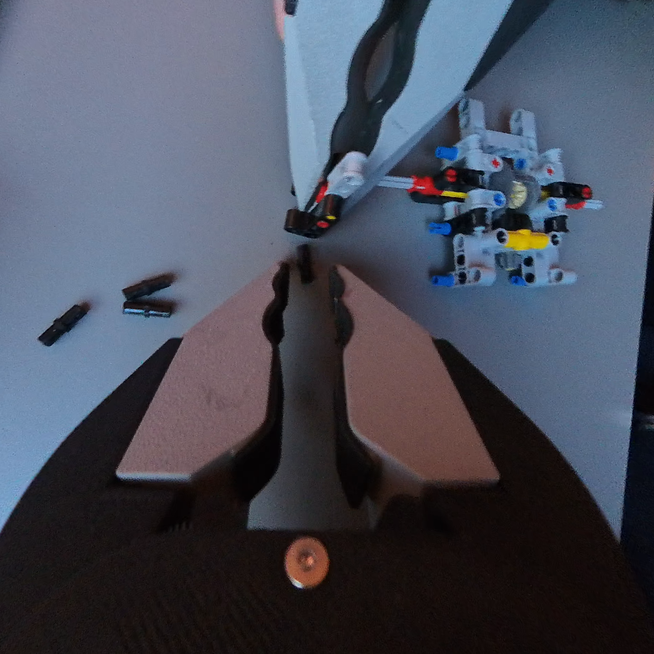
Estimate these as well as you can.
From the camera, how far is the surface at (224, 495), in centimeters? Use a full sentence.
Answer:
The estimated depth of the surface at (224, 495) from the camera is 6.9cm.
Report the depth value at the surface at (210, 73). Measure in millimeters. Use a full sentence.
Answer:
Seen from the camera, the surface at (210, 73) lies at a depth of 144mm.
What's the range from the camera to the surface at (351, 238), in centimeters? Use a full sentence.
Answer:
From where the picture was taken, the surface at (351, 238) is about 16.4cm away.
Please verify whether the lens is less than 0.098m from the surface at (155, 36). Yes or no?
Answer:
No.
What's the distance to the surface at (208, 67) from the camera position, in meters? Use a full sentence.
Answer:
The distance between the lens and the surface at (208, 67) is 0.144m.
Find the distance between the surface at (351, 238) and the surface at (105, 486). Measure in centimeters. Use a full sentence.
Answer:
A straight line from the surface at (351, 238) to the surface at (105, 486) would be 13.0cm long.
